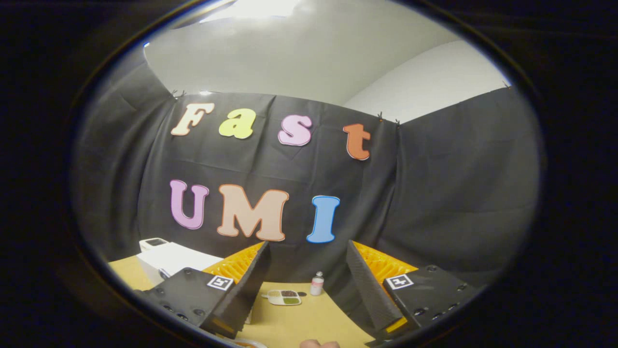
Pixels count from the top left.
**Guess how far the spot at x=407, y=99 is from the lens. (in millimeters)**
1137 millimeters

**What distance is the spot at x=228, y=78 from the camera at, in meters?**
1.868 meters

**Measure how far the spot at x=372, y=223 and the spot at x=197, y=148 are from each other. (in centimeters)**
125.2 centimeters

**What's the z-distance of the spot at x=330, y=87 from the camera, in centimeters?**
230.1 centimeters

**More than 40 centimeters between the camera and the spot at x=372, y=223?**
Yep

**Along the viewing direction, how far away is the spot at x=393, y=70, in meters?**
1.383 meters

